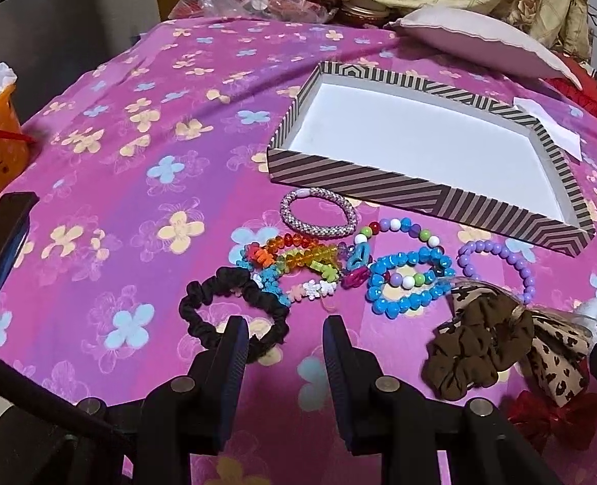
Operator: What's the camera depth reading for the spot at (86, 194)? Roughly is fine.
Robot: 27 cm
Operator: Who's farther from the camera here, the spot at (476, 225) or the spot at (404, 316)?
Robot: The spot at (476, 225)
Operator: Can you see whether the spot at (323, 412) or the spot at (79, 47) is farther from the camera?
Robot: The spot at (79, 47)
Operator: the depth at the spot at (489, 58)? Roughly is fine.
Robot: 48 cm
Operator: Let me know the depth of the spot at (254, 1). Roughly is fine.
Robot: 72 cm
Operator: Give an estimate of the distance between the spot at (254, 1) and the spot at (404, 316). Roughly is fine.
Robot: 93 cm
